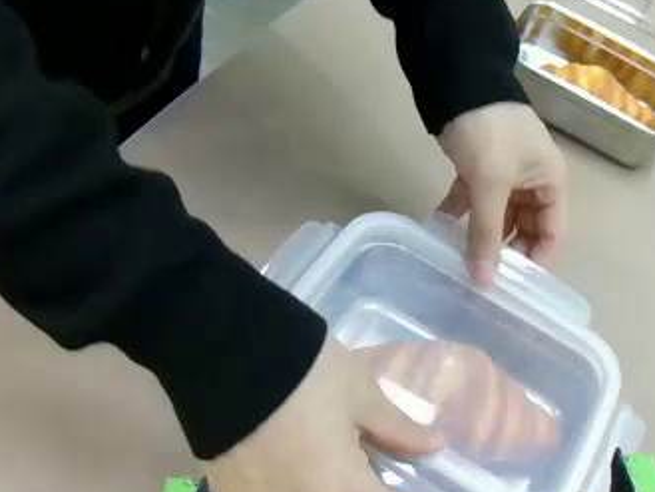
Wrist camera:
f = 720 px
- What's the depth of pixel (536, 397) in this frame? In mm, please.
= 452
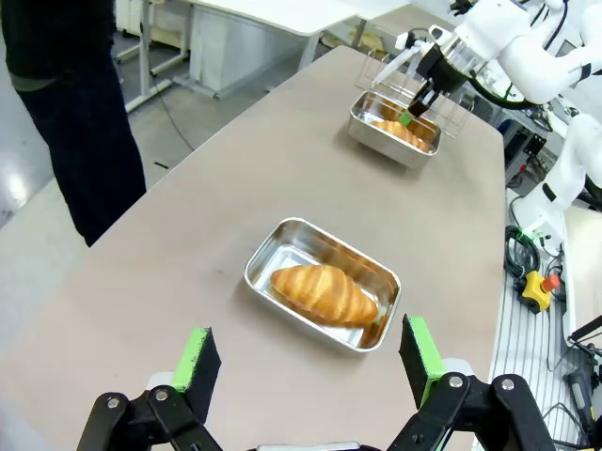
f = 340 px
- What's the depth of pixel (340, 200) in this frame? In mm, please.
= 582
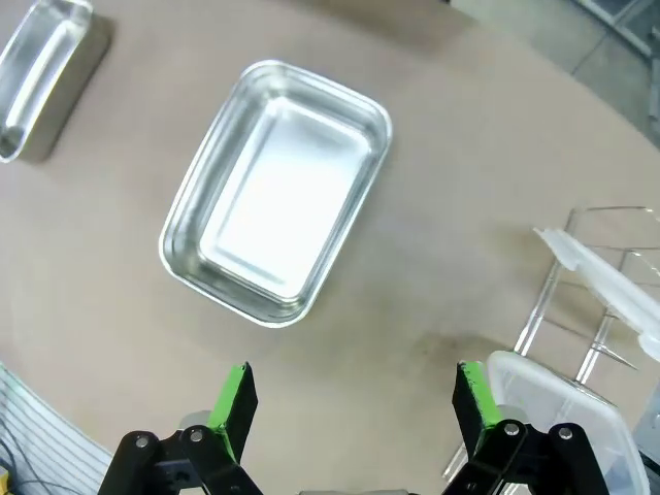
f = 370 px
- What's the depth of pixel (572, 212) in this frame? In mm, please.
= 305
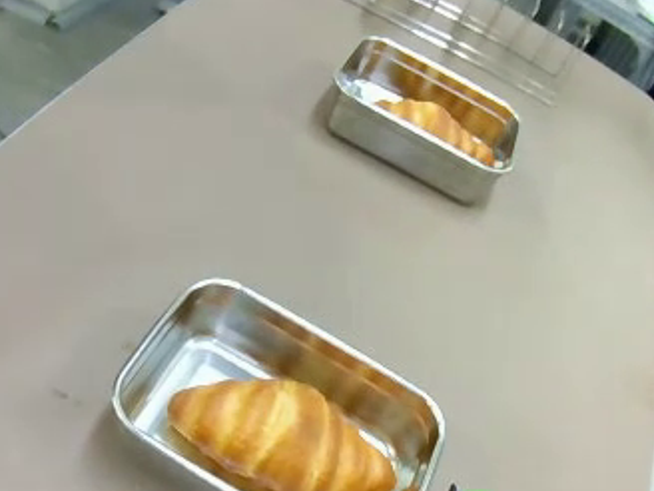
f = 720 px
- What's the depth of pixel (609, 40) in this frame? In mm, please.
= 2375
